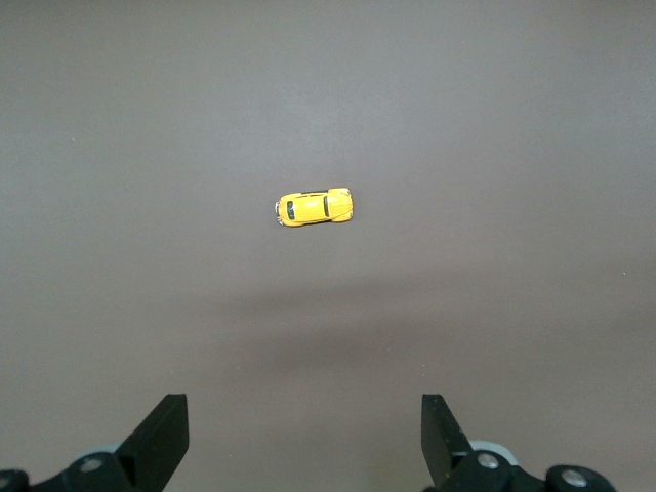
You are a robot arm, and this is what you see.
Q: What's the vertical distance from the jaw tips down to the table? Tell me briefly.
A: The tips are 42.9 cm up.
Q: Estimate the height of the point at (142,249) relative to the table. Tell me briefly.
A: Its height is 0.0 cm.
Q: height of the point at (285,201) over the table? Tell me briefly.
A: Its height is 1.7 cm.
